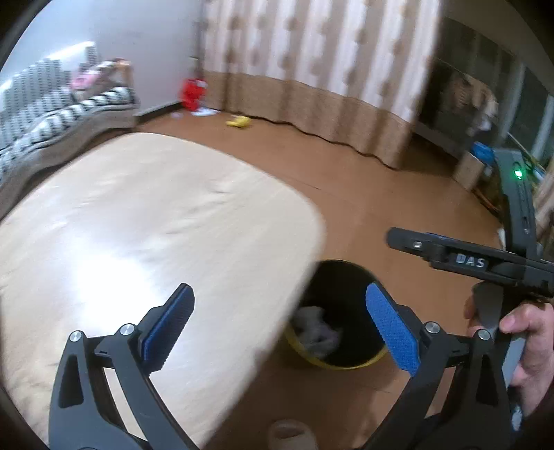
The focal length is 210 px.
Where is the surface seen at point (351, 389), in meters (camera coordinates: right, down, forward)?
(0.212, 0.474, 0.444)

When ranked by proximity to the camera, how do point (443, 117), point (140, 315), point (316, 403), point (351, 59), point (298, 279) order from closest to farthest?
point (140, 315), point (298, 279), point (316, 403), point (351, 59), point (443, 117)

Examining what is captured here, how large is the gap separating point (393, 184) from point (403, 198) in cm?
15.5

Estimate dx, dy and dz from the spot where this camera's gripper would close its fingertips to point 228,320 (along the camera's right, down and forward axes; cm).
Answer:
(-4.1, 4.6, 3.2)

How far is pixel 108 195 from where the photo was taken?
0.244 metres

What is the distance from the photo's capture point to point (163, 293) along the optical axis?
0.551 feet

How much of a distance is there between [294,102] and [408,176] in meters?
1.124

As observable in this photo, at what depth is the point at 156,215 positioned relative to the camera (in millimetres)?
233

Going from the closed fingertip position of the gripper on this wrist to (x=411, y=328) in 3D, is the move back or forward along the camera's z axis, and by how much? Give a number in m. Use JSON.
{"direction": "back", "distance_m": 0.067}

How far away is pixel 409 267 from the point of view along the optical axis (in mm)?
801

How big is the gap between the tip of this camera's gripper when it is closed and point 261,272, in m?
0.074

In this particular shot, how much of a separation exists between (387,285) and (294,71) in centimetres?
162.5

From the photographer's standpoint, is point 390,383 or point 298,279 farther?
point 390,383

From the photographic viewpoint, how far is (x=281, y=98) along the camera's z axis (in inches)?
61.68

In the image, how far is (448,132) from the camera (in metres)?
1.951

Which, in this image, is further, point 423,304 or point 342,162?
point 342,162

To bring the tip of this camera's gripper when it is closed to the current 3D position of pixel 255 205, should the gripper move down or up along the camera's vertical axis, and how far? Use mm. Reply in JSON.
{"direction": "up", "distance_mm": 59}

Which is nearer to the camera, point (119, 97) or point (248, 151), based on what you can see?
point (119, 97)

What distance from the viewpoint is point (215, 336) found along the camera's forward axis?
151 millimetres

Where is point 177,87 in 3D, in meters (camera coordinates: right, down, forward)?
(-1.022, -1.402, 1.674)

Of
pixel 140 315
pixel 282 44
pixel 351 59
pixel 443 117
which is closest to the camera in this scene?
pixel 140 315

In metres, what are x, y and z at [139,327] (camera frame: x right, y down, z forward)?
(-0.054, 0.041, 0.063)

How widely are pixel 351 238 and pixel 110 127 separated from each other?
1.278 meters

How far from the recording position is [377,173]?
4.453 ft

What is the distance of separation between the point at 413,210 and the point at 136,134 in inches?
54.98

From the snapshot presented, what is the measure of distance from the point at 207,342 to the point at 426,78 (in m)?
1.731

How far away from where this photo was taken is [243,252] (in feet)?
0.707
